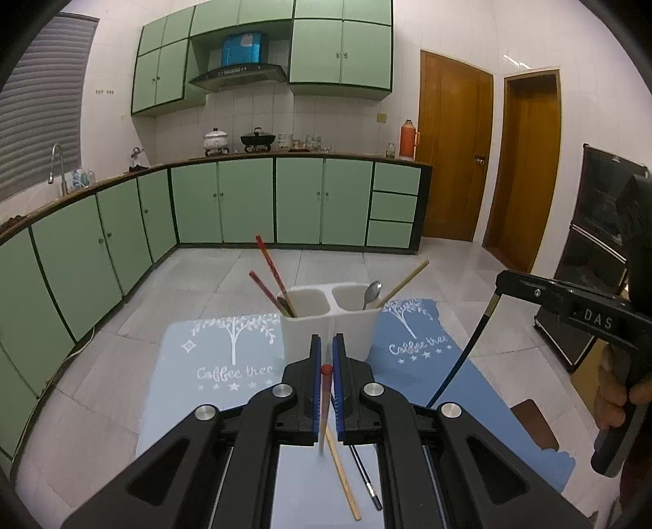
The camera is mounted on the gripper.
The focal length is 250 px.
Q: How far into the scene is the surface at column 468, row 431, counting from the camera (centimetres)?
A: approximately 5.2 centimetres
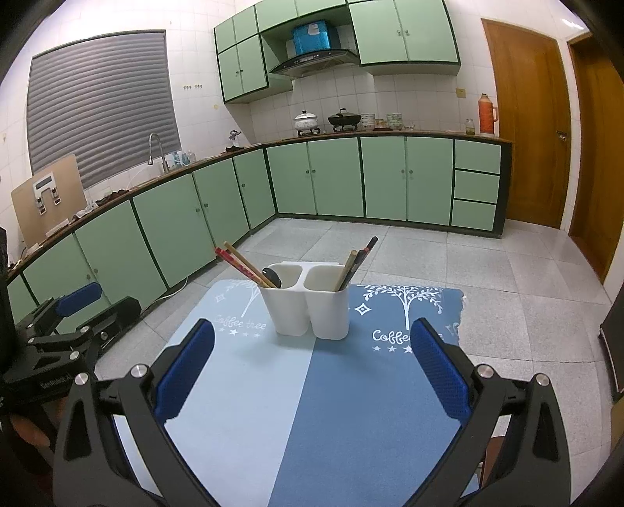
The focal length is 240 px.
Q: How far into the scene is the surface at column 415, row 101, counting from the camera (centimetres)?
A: approximately 170.4 centimetres
